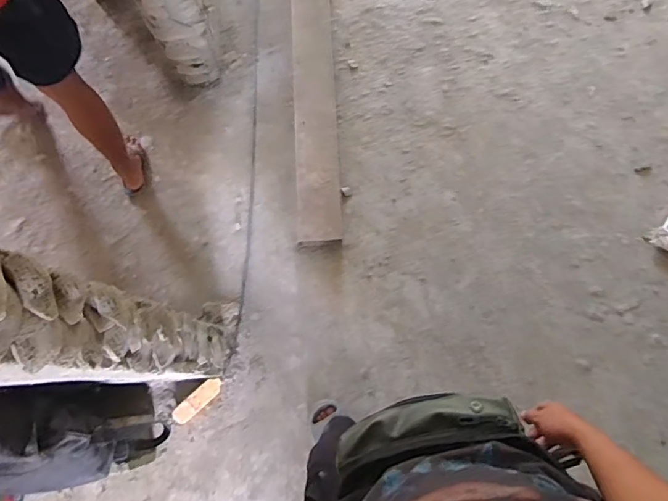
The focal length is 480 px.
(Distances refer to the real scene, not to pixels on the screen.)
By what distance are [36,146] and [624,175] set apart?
2149 millimetres

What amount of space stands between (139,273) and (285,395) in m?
0.65

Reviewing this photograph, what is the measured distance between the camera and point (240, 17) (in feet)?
6.33

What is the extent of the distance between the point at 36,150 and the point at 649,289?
221.3 centimetres

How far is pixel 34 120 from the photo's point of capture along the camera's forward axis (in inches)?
70.57

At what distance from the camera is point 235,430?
152.7cm

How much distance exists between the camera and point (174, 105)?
1.84 metres

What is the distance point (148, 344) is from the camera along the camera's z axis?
100.4 centimetres

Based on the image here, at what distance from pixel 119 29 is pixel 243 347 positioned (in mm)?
1401

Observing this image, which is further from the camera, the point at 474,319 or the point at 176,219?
the point at 176,219

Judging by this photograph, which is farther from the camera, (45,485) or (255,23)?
(255,23)

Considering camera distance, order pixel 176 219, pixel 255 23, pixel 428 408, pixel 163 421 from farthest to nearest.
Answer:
pixel 255 23, pixel 176 219, pixel 163 421, pixel 428 408

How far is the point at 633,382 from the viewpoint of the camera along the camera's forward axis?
1500 mm

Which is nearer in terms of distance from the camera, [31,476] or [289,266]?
[31,476]

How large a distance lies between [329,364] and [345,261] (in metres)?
0.34

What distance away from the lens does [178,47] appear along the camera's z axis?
5.447 feet

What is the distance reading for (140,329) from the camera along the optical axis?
3.192ft

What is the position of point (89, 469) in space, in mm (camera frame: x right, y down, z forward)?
(-604, 542, 1193)

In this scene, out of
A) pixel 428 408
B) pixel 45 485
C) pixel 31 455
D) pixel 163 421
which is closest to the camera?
pixel 428 408

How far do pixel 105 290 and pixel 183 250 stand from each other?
822 millimetres

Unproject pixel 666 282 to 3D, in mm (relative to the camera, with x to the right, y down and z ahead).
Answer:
(1067, 104, 1546)

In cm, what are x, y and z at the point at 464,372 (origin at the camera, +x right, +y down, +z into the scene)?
(39.3, 36.9, 145.3)

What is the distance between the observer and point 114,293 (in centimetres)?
88.4
